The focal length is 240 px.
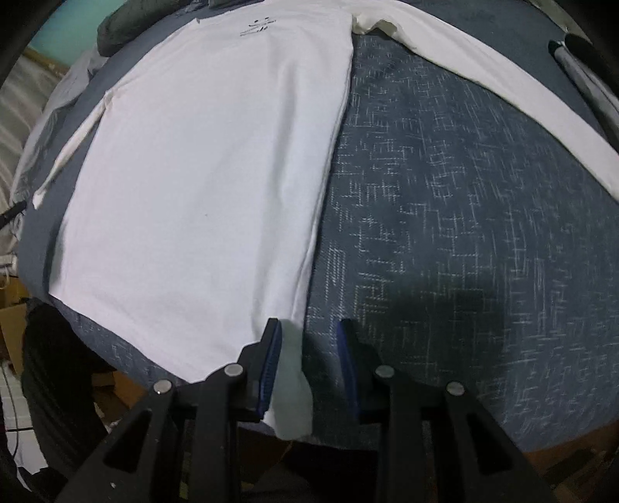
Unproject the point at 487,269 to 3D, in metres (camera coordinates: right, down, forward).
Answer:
(0.101, 0.002, 0.107)

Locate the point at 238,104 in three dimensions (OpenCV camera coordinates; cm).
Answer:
(-6.4, -14.5, 17.1)

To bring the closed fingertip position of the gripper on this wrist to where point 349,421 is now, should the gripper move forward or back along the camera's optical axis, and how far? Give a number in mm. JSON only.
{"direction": "back", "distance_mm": 20}

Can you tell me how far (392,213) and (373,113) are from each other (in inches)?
3.29

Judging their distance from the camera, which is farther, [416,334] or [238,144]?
[238,144]

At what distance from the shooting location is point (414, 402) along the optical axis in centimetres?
6.1

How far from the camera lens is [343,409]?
0.366ft

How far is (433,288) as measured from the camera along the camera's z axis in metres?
0.11

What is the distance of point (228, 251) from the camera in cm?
14.2

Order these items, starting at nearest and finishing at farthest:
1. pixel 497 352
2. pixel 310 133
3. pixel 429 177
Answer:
pixel 497 352 → pixel 429 177 → pixel 310 133

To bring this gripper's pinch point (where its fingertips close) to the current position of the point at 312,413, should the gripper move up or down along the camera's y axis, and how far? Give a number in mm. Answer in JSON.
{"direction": "down", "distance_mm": 47}

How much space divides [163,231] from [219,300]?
8.2cm

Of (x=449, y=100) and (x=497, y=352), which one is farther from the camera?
(x=449, y=100)

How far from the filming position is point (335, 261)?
0.13 m

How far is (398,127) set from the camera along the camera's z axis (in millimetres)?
137

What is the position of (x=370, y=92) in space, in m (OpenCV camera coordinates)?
(0.049, -0.140, 0.150)

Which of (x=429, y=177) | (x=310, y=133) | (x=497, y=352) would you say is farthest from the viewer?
(x=310, y=133)

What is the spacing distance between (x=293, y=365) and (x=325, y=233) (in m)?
0.07

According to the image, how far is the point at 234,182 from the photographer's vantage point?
0.15 m

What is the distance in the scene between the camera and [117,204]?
190 millimetres

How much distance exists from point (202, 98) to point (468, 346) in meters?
0.31

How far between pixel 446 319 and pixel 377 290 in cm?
4.2

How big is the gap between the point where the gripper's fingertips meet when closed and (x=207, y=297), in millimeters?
68

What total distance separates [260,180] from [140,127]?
0.24 meters

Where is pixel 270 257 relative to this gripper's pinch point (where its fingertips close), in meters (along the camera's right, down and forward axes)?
(-0.023, -0.041, 0.005)

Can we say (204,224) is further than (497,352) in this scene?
Yes

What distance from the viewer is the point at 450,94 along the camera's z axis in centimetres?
13.3
